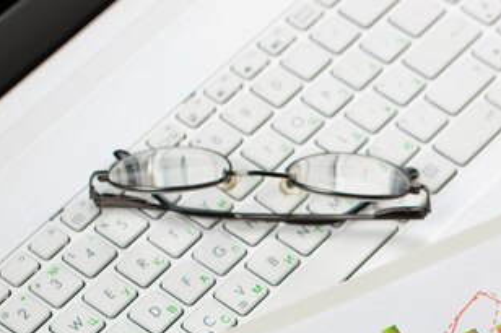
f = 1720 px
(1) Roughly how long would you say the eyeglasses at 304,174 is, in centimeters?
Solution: 14.9cm
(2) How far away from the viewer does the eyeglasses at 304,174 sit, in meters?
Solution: 0.763m
